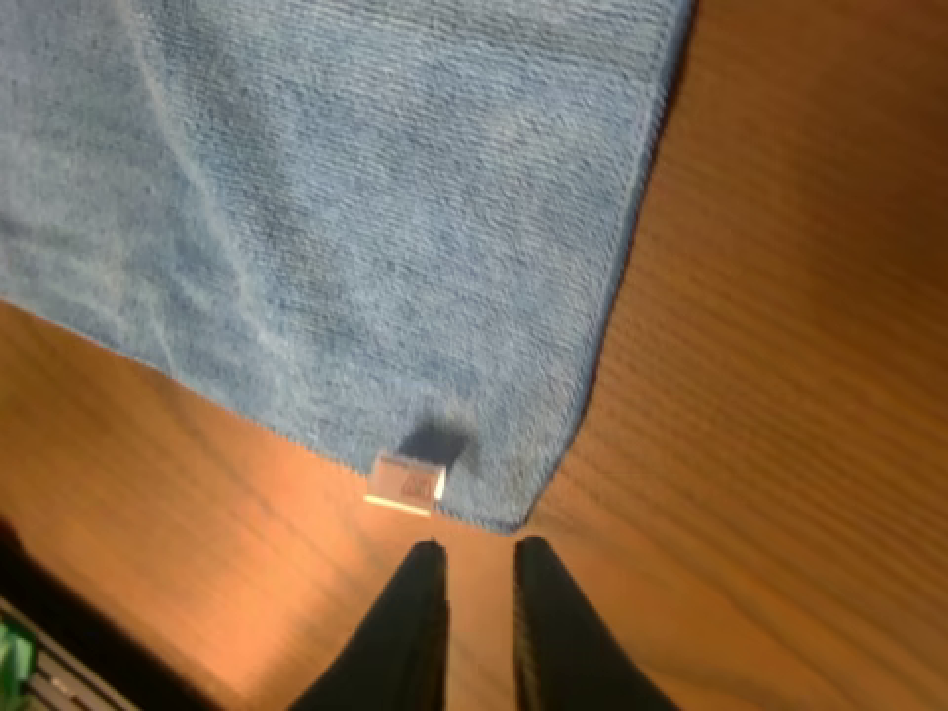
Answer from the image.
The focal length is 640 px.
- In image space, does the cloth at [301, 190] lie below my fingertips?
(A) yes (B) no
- B
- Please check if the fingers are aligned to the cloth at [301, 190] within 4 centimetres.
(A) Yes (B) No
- B
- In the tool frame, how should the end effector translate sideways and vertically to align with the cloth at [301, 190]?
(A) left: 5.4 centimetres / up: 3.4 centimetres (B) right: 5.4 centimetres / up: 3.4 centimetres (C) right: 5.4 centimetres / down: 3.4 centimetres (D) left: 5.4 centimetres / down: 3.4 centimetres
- A
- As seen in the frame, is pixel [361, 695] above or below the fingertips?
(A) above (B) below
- B
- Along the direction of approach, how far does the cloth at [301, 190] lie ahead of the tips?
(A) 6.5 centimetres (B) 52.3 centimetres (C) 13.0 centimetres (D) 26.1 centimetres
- C
